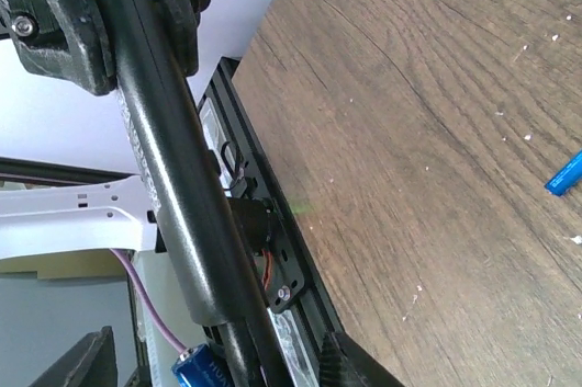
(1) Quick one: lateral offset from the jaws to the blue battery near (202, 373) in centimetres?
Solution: 0.7 to the left
